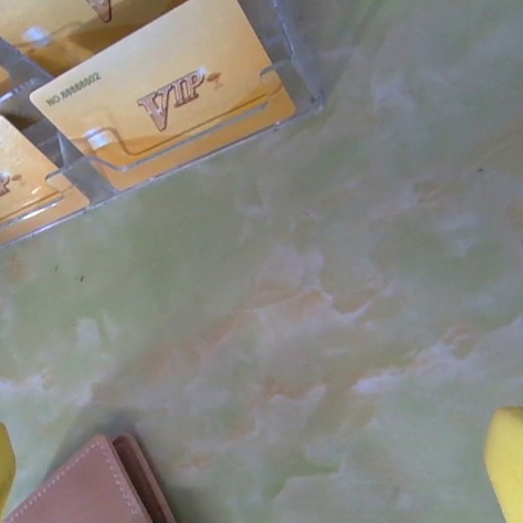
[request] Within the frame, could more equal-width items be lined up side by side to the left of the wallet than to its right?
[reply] No
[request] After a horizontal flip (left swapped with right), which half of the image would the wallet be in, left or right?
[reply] Right
